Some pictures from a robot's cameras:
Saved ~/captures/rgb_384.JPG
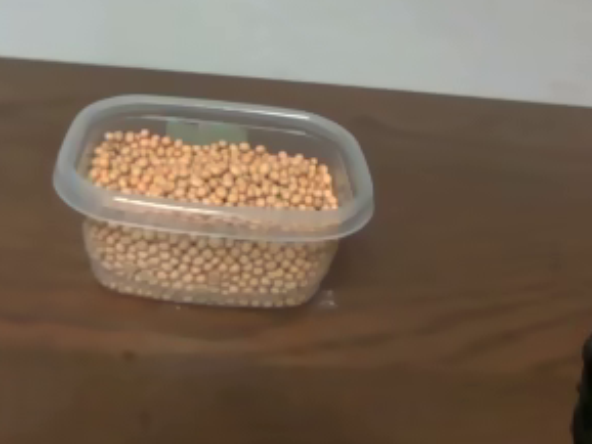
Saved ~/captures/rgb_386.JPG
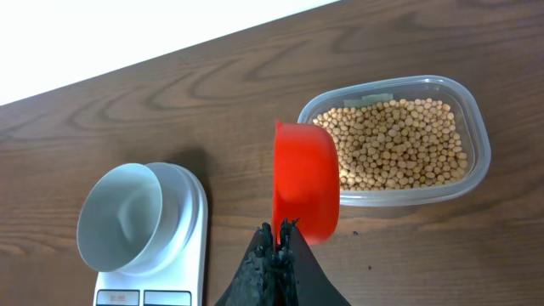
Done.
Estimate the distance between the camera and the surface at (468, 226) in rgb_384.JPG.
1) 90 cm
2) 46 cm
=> 2)
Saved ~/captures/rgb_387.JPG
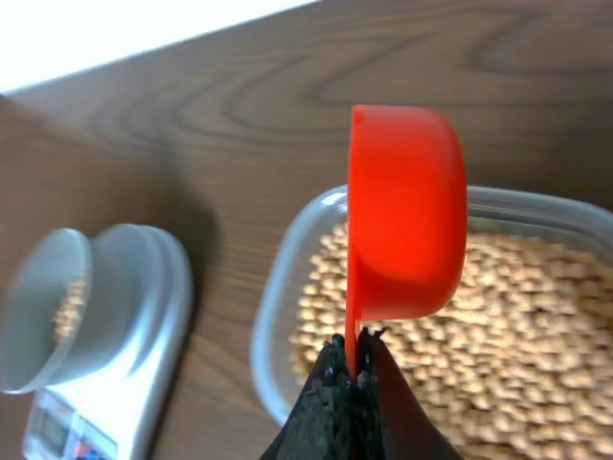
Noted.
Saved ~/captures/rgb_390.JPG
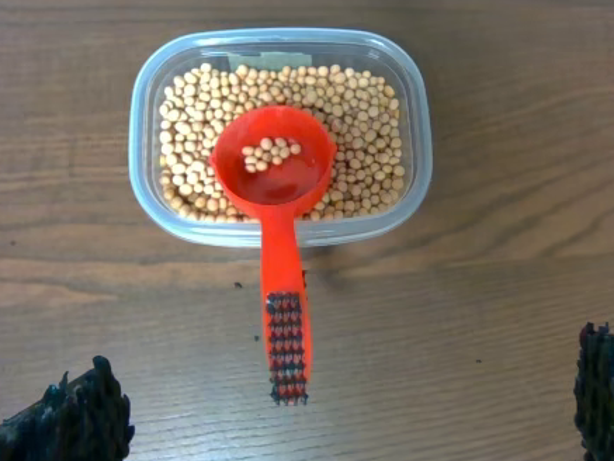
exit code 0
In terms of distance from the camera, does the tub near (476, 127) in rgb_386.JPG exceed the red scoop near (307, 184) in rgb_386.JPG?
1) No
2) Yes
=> 2)
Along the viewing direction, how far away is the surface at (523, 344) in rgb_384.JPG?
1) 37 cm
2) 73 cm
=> 1)
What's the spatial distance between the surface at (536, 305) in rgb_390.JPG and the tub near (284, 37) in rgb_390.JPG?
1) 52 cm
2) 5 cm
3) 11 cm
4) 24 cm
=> 4)
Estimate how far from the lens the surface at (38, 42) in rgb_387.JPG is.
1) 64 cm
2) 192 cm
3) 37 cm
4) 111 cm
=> 1)
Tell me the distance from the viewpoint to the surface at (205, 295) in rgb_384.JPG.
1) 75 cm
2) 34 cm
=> 2)
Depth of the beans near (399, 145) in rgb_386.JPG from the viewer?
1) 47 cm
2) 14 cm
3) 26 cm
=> 3)
